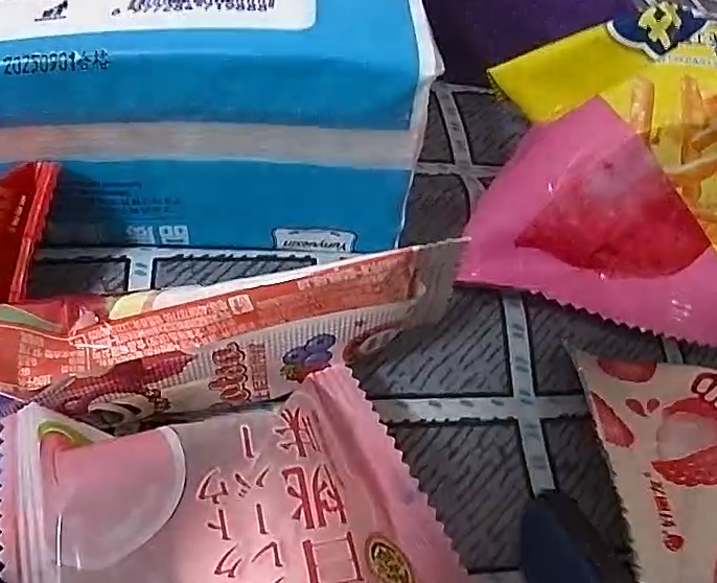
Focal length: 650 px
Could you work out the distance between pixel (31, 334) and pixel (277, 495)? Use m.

It's about 0.055 metres.

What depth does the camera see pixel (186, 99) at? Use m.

I'd say 0.116 metres.

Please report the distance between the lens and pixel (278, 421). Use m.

Roughly 0.102 metres from the viewpoint.

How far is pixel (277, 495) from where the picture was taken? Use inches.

I'd say 3.7 inches.

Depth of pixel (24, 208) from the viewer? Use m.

I'd estimate 0.121 metres.

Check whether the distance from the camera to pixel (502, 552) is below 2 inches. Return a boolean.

False

